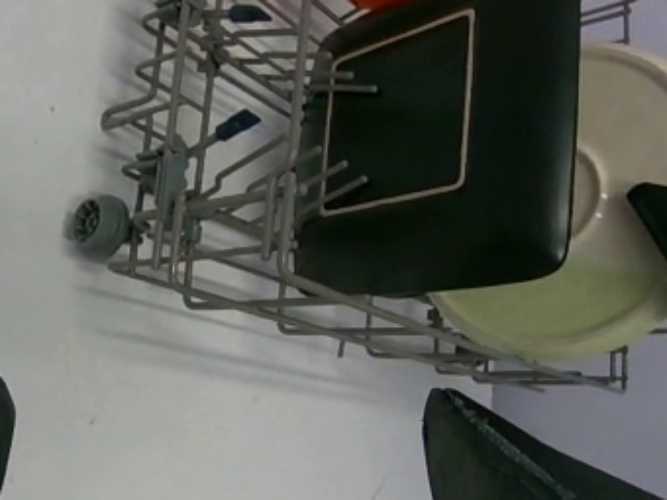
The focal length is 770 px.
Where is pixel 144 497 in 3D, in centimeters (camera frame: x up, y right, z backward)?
(-15.2, -11.6, -45.3)

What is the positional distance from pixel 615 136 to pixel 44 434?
37.3 centimetres

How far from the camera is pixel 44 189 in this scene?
1.350 ft

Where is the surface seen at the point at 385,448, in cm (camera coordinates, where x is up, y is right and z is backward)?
(-17.7, 4.6, -68.3)

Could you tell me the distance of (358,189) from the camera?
1.512 ft

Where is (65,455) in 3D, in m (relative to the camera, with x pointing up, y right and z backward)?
(-0.115, -0.149, -0.409)

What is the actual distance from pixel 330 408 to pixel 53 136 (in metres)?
0.315

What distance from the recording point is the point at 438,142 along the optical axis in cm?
42.9

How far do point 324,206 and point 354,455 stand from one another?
261mm

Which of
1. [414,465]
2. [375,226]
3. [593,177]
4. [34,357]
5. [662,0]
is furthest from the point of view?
[662,0]

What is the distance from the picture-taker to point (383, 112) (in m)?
0.461

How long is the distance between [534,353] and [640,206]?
108mm

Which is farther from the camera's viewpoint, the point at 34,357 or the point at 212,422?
the point at 212,422

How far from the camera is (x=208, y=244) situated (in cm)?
51.2

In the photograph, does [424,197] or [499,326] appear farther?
[499,326]

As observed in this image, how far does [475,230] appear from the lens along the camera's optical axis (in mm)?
403

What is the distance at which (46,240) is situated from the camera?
41.0 centimetres

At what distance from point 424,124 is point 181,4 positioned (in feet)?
0.479

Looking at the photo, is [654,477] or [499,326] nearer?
[499,326]

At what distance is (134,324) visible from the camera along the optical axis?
1.497 feet

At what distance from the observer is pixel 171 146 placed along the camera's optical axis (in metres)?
0.378

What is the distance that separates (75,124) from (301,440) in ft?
0.964

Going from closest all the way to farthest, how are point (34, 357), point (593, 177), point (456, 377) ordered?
point (34, 357)
point (593, 177)
point (456, 377)
